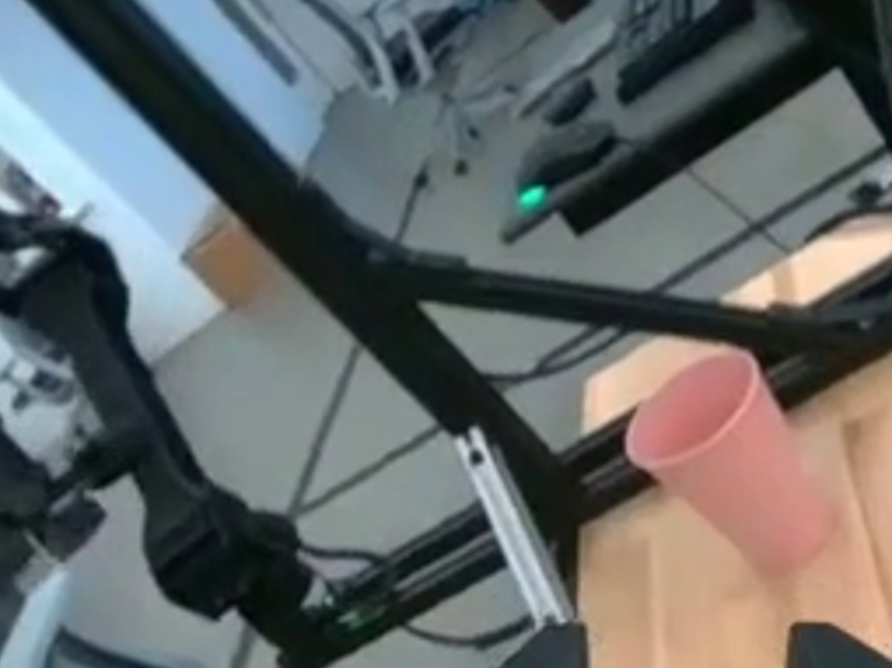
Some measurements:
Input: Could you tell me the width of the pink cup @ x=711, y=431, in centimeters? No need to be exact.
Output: 7 cm wide.
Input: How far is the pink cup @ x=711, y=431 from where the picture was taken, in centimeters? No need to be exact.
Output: Depth: 64 cm.
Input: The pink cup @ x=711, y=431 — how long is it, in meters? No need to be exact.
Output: About 0.12 m.
